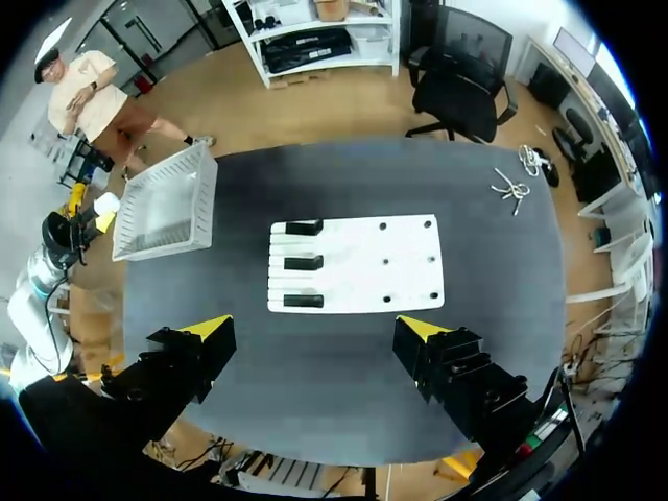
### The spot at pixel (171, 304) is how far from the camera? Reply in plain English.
41.1 cm, roughly.

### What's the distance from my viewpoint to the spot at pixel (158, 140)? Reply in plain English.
176.7 cm, roughly.

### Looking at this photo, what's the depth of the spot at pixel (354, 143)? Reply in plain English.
It's roughly 42.7 cm from the lens.

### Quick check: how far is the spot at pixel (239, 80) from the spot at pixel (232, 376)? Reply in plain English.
248.7 cm or so.

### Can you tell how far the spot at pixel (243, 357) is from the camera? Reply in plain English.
35.6 cm from the camera.

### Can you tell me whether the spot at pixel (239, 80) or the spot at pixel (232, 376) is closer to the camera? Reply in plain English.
The spot at pixel (232, 376) is closest.

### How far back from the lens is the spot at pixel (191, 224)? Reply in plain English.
Approximately 35.7 cm.

